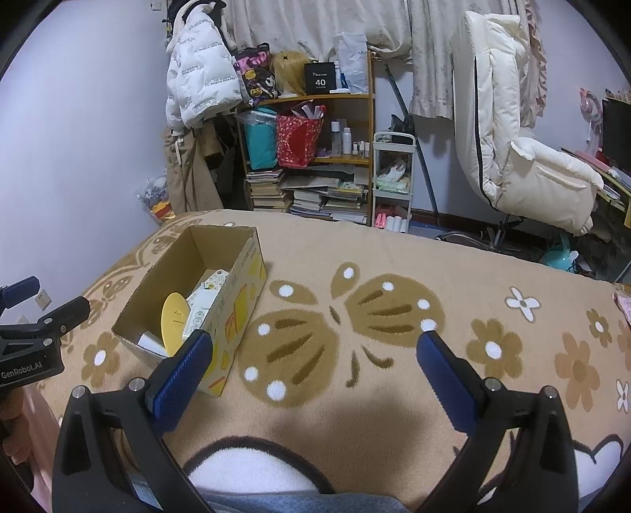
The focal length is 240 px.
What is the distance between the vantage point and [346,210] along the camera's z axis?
4.190 ft

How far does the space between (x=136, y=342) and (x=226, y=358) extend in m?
0.147

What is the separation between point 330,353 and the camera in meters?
0.326

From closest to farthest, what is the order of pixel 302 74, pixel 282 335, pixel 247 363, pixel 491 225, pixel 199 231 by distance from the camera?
pixel 247 363 < pixel 282 335 < pixel 199 231 < pixel 302 74 < pixel 491 225

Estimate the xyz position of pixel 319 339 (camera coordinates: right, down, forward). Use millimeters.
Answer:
(8, 115, 347)

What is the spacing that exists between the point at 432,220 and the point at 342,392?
1360 millimetres

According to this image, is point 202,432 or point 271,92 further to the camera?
point 271,92

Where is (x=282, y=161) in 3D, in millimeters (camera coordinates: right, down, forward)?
(-149, -481, 1090)

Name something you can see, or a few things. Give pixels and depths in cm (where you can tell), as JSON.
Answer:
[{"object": "cluttered wooden shelf", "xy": [338, 157], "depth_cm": 113.4}, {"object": "cream chair", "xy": [525, 157]}]

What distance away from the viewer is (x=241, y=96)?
82.5cm

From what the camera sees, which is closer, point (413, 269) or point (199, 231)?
point (199, 231)

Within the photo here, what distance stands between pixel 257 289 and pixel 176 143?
1114 mm

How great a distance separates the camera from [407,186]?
1.054 metres

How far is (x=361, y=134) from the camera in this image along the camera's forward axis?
1155 mm

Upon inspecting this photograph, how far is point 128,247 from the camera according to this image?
3.791 feet

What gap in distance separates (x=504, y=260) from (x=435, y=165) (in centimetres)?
94.3

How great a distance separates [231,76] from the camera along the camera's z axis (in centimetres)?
77.0

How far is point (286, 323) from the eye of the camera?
0.372 meters
